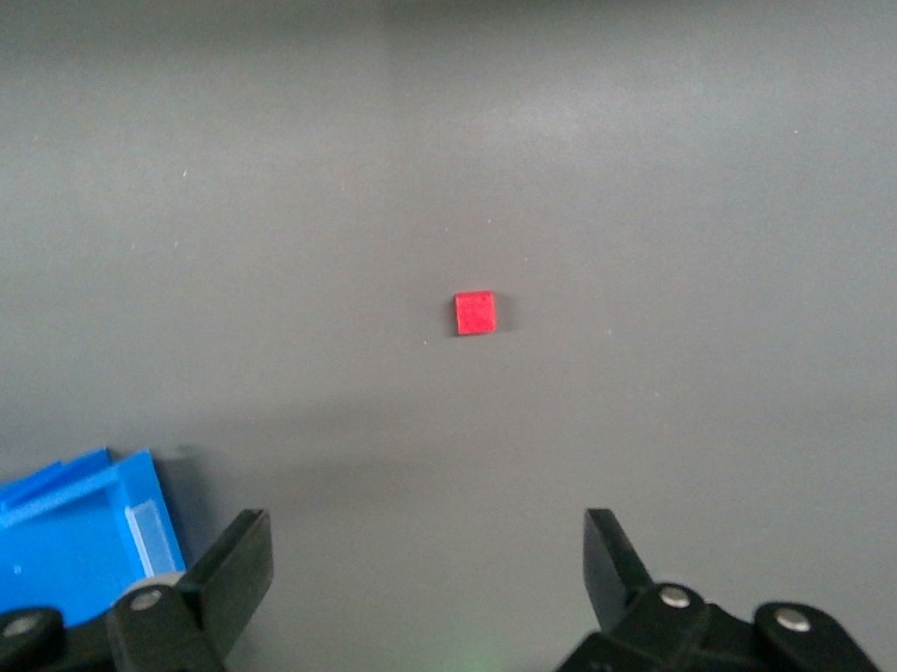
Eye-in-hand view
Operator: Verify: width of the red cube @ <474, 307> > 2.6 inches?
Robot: no
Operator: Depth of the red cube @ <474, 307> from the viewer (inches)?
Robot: 21.2 inches
